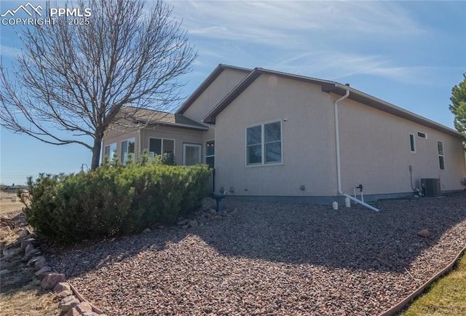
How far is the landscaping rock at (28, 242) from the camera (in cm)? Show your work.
Edge pixels: (21, 249), (33, 238)
Real size ≈ 32.1 cm
Apparent size = sqrt((33 - 21)^2 + (249 - 238)^2) = 16 px
Focal length ≈ 290 px
Distance = focal length * real size / apparent size = 290 * 32.1 / 16 = 581.8 cm
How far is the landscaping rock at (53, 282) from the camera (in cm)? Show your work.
Edge pixels: (42, 288), (63, 274)
Real size ≈ 34.6 cm
Apparent size = sqrt((63 - 42)^2 + (288 - 274)^2) = 25 px
Distance = focal length * real size / apparent size = 290 * 34.6 / 25 = 401.4 cm
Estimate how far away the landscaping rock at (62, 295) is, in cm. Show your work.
Edge pixels: (54, 298), (71, 291)
Real size ≈ 23.1 cm
Apparent size = sqrt((71 - 54)^2 + (298 - 291)^2) = 18 px
Distance = focal length * real size / apparent size = 290 * 23.1 / 18 = 372.2 cm
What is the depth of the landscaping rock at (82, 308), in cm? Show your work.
Edge pixels: (79, 314), (90, 305)
Real size ≈ 15.0 cm
Apparent size = sqrt((90 - 79)^2 + (314 - 305)^2) = 14 px
Distance = focal length * real size / apparent size = 290 * 15.0 / 14 = 310.7 cm
